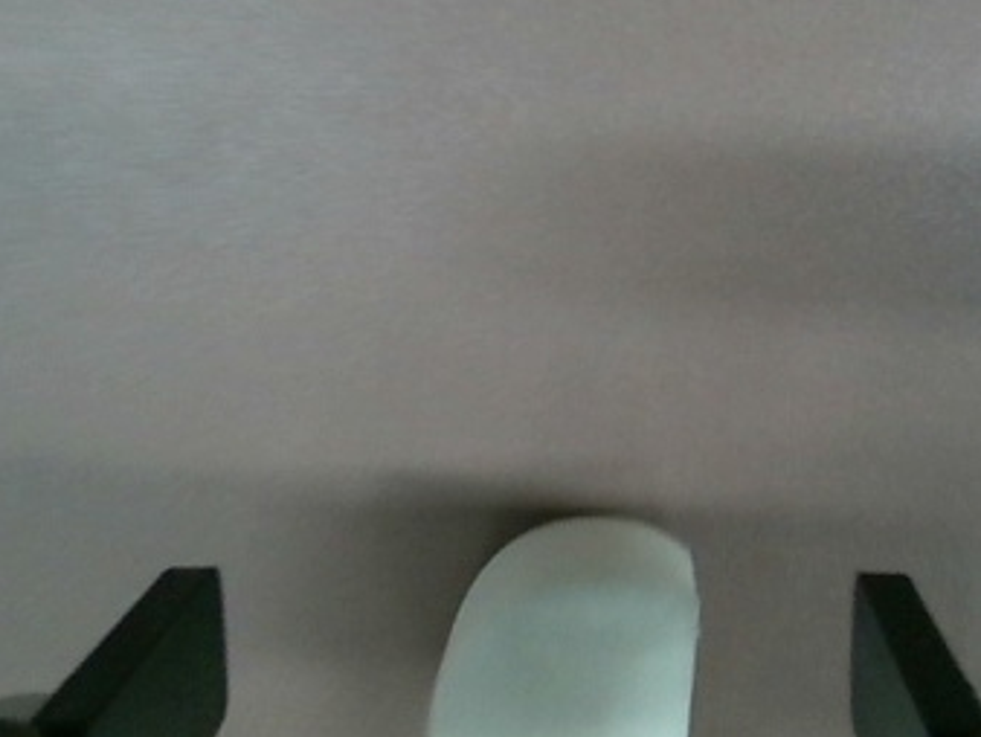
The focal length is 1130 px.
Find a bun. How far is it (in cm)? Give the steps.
Position in the image: (567, 706)
Opposite edges: (435, 697), (689, 723)
Span in the image = sqrt((689 - 435)**2 + (723 - 697)**2) = 255 px
Actual span ~ 4.1 cm
Distance from the camera = focal length * actual span / span in the image = 1130 * 4.1 / 255 = 18.2 cm
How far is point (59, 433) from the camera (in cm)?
20.2
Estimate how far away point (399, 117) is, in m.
0.200
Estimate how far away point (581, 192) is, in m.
0.201
